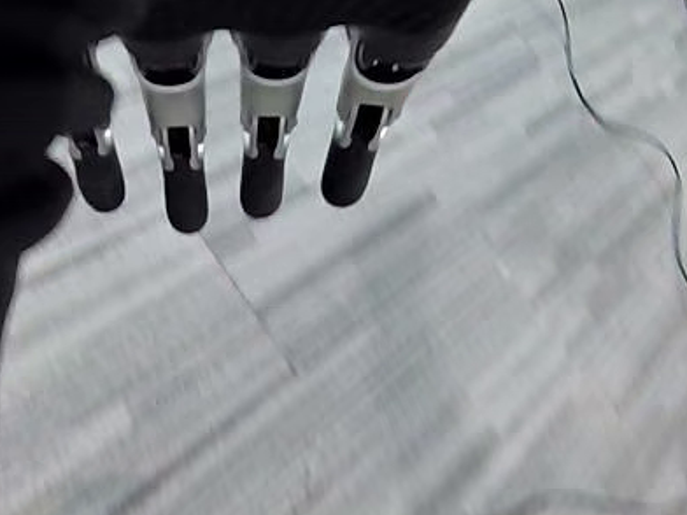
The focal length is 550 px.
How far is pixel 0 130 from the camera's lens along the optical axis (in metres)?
0.07

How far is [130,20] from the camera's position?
67mm

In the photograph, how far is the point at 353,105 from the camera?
0.15 meters

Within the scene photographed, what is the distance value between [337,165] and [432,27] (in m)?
0.09

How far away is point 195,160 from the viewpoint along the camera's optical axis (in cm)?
16.9

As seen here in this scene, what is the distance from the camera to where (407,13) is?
0.281 ft

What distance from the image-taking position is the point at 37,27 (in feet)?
0.21

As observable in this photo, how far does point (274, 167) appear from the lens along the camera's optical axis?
177 mm

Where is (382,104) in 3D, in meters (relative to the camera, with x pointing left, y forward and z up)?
(-0.009, 0.147, 0.038)

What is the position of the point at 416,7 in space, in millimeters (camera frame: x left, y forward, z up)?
(-10, 85, 35)

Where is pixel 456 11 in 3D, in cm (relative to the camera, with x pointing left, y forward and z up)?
(-1.6, 9.2, 3.7)

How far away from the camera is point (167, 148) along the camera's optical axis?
0.17 meters

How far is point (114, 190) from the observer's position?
0.621 feet
